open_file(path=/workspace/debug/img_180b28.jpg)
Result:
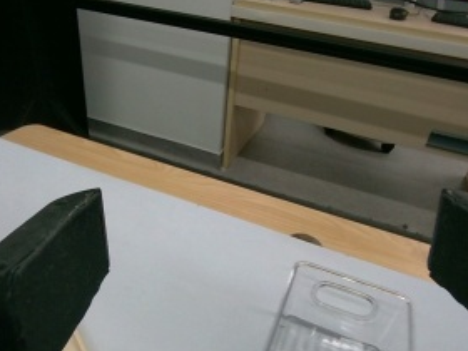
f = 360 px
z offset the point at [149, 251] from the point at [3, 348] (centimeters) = 35.2
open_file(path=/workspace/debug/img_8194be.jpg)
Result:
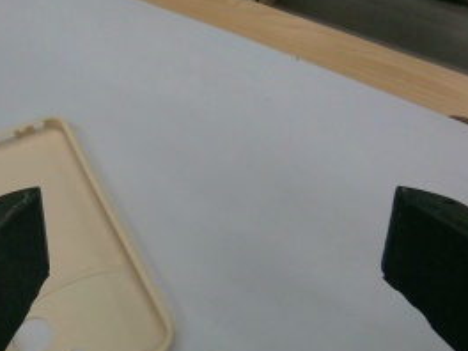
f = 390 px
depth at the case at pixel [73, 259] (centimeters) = 19.8
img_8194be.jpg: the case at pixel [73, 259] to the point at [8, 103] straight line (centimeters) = 13.6
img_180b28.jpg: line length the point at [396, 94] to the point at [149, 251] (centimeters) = 119.2
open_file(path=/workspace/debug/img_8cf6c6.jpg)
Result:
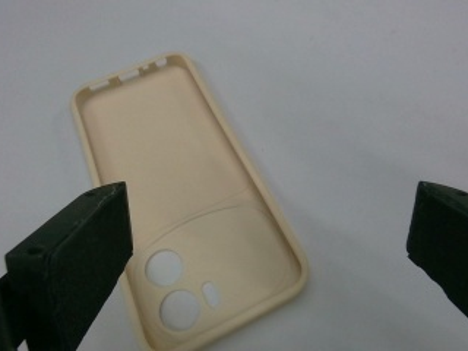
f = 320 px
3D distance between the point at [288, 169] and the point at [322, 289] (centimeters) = 6.5
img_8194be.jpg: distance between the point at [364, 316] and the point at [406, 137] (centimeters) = 14.4
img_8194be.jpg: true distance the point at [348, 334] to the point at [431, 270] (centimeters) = 13.0
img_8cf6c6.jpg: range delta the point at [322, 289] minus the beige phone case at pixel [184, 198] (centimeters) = -2.7
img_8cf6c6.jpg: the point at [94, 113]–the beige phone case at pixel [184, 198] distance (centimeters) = 8.9
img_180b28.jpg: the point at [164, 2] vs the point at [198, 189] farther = point at [164, 2]
